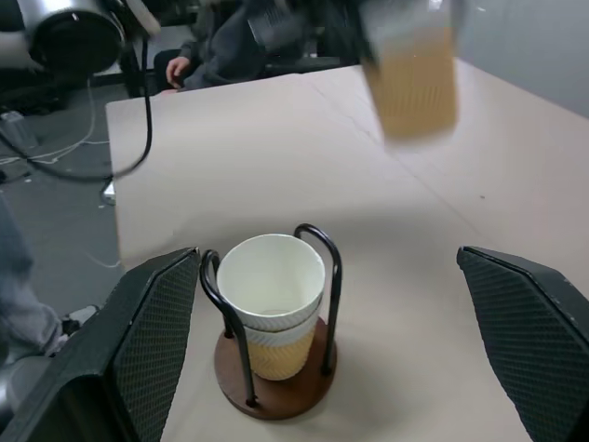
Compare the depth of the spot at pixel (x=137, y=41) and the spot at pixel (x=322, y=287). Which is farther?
The spot at pixel (x=137, y=41)

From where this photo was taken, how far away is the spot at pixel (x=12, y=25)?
25.5 centimetres

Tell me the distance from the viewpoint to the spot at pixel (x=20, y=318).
92.1 centimetres

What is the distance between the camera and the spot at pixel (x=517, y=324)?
7.8 centimetres

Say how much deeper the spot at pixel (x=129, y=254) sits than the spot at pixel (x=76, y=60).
12.8 centimetres

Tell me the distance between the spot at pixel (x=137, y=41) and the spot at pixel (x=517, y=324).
32.6 centimetres

